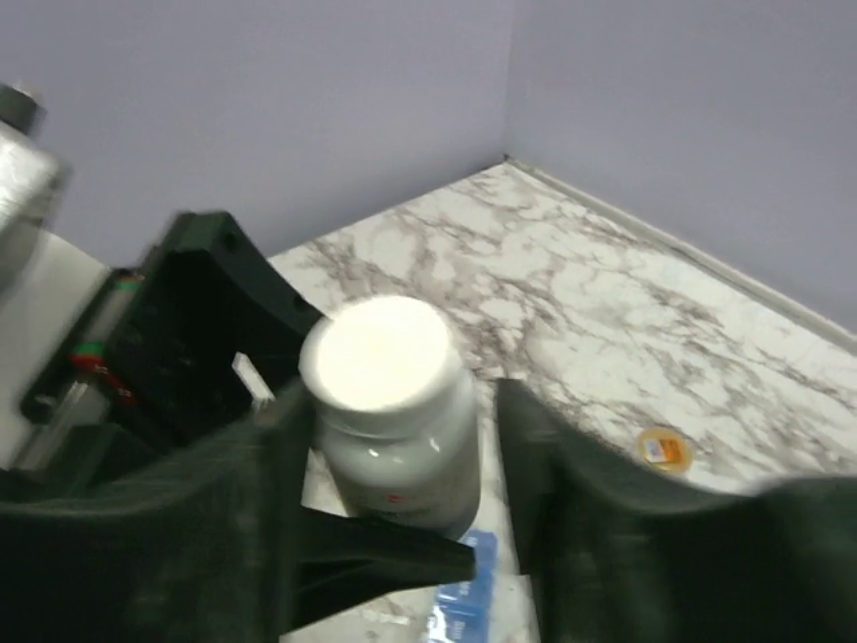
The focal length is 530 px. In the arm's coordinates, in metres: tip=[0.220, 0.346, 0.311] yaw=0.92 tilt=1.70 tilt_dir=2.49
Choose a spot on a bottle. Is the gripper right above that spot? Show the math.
Bottle: at (395, 402)
Where the gripper would land: (406, 388)
Offset right in the image ~ -0.002 m
Offset up in the image ~ -0.018 m
Image right, in the arm's axes = (cos(yaw), sin(yaw)) = (cos(0.92), sin(0.92)) = (0.606, 0.796)
Image up, in the arm's axes = (-sin(yaw), cos(yaw)) = (-0.796, 0.606)
Move = offset right * image right + offset up * image up = -0.002 * (0.606, 0.796) + (-0.018) * (-0.796, 0.606) = (0.013, -0.012) m
New position = tip + move = (0.220, 0.346) + (0.013, -0.012) = (0.233, 0.334) m
Distance to move = sqrt(0.013**2 + (-0.012)**2) = 0.018 m
Lined up (within 0.02 m)? 0.018 < 0.02, so yes
